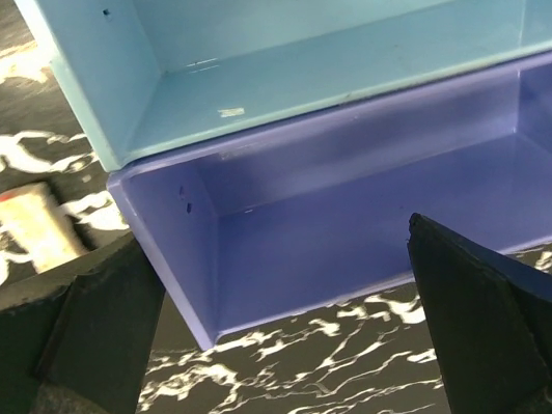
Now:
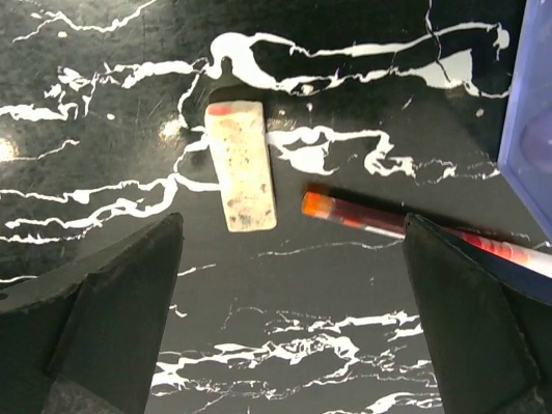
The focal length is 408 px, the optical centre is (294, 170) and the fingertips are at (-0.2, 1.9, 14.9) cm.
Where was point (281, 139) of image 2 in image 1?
[75, 208]
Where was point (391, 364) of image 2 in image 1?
[274, 382]
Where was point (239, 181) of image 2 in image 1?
[42, 248]
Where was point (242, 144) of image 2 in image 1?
[30, 220]
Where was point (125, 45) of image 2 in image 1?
out of view
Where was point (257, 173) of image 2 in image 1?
[55, 240]
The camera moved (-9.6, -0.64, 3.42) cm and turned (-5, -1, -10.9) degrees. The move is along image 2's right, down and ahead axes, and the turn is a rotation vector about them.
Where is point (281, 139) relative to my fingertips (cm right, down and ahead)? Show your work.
In image 1: (75, 208)
Lens distortion: small
Without the rotation = (75, 208) rotated by (5, 1, 10.9) degrees = (84, 131)
Disparity in x = 84 − 281 = -197 px
Pixels from centre = 84 − 294 = -210 px
Depth = (focal length × move right − pixels from centre × move ahead) ÷ disparity = (408 × (-9.6) − (-210) × 3.42) ÷ (-197) = (-3916.8 − (-718.2)) ÷ (-197) = -3198.6 ÷ (-197) = 16.2 cm
Right of the camera = (x − centre x) × depth ÷ focal length = (281 − 294) × 16.2 ÷ 408 = -0.5 cm
Down from the camera = (y − centre y) × depth ÷ focal length = (139 − 170) × 16.2 ÷ 408 = -1.2 cm
Offset = (right, down, depth) − fingertips = (-0.5, -1.2, 16.2) − (-0.2, 1.9, 14.9) = (-0.3, -3.1, 1.3) cm
Between the fingers? no
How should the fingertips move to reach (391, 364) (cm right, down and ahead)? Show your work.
In image 1: (274, 382)
Lens distortion: small
Without the rotation = (274, 382) rotated by (5, 1, 10.9) degrees = (247, 332)
Disparity in x = 247 − 391 = -144 px
Pixels from centre = 247 − 294 = -47 px
Depth = (focal length × move right − pixels from centre × move ahead) ÷ disparity = (408 × (-9.6) − (-47) × 3.42) ÷ (-144) = (-3916.8 − (-160.74)) ÷ (-144) = -3756.06 ÷ (-144) = 26.1 cm
Right of the camera ≈ 6.3 cm
Down from the camera ≈ 12.6 cm
Offset = (right, down, depth) − fingertips = (6.3, 12.6, 26.1) − (-0.2, 1.9, 14.9) = (6.5, 10.7, 11.2) cm
Between the fingers? no
